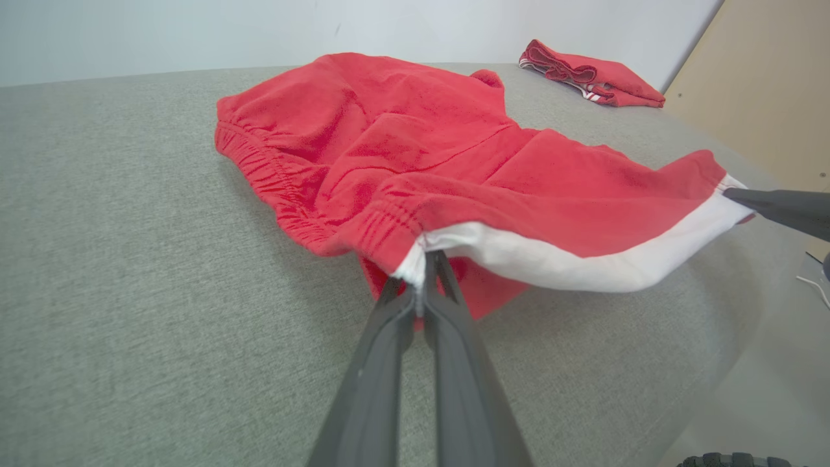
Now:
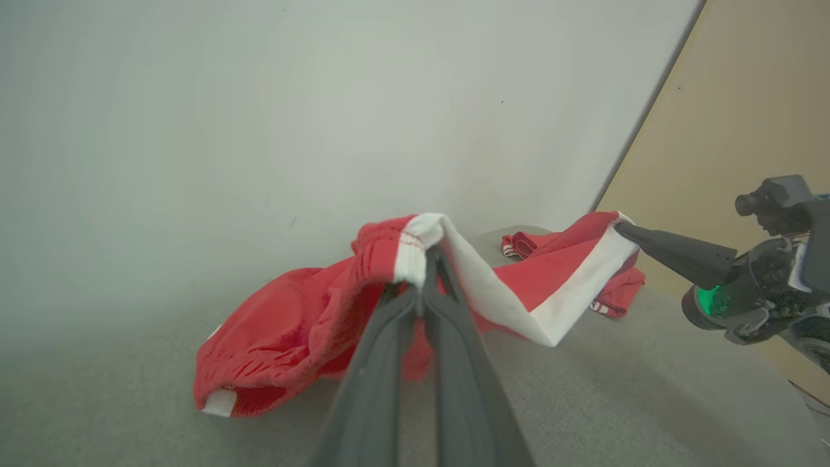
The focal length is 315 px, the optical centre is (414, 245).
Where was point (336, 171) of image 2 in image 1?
out of view
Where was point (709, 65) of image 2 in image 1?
out of view
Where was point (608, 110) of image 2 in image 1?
out of view
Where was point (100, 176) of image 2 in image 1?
out of view
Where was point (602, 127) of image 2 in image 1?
out of view
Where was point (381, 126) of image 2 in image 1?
out of view
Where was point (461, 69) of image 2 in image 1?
out of view
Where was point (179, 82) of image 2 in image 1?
out of view
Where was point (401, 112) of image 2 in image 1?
out of view
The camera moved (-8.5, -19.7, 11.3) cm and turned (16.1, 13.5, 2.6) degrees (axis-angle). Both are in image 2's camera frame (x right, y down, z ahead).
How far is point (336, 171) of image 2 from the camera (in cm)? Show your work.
Same point in image 1: out of view, so can't triangulate
Estimated depth ~ 45.7 cm
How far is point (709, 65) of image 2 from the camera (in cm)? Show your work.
Same point in image 1: out of view, so can't triangulate
Estimated depth ~ 85.1 cm
